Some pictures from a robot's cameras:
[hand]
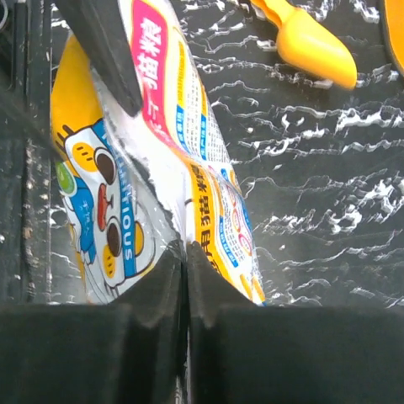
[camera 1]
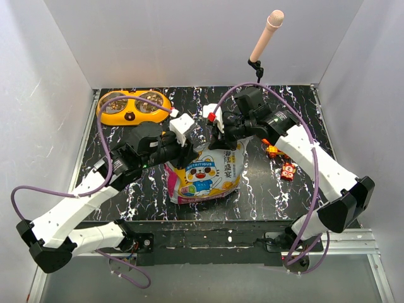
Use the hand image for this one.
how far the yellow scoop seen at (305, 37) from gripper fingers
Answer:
35.1 centimeters
